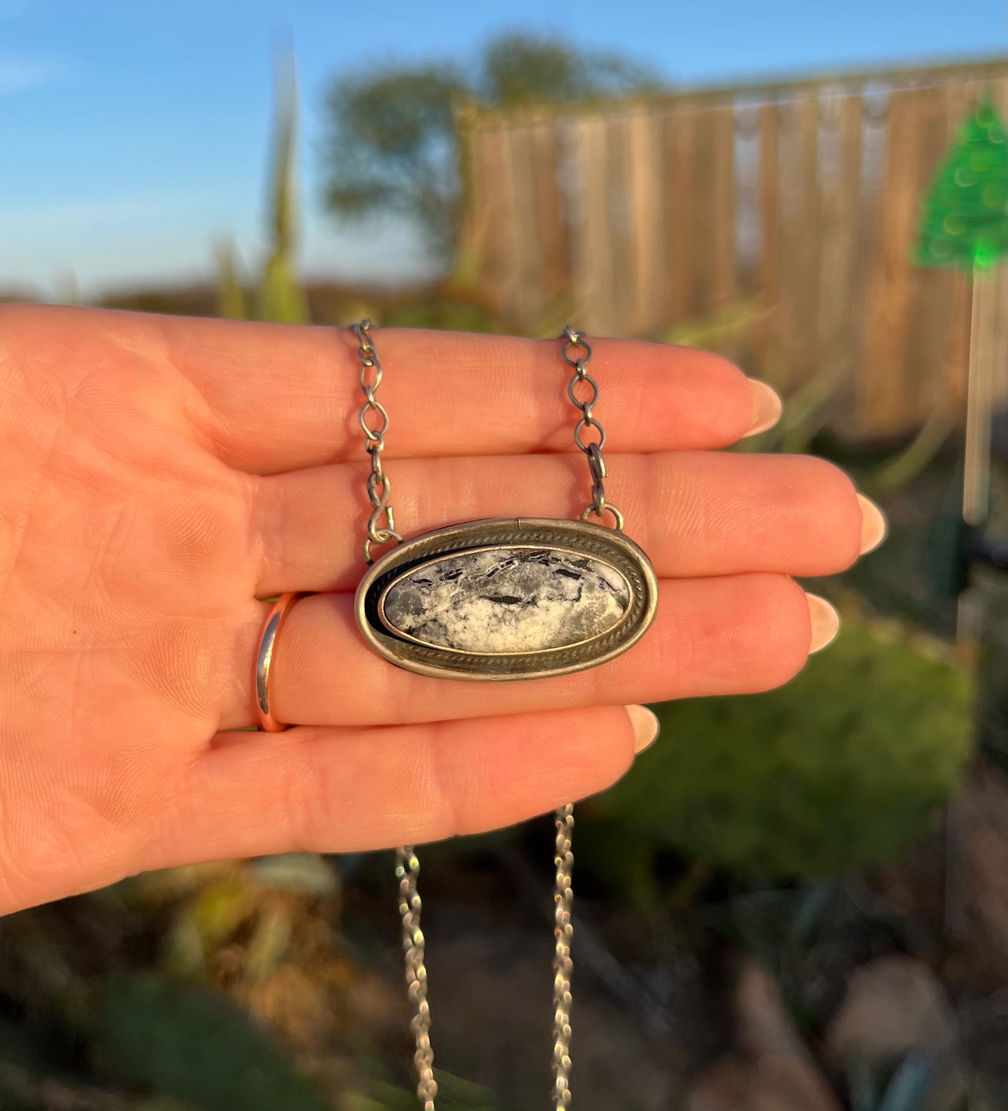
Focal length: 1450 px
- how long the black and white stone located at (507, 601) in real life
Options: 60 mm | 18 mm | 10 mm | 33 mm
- 33 mm
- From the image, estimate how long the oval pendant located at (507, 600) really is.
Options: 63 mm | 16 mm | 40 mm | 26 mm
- 40 mm
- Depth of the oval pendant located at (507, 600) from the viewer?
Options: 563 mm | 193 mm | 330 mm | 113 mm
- 193 mm
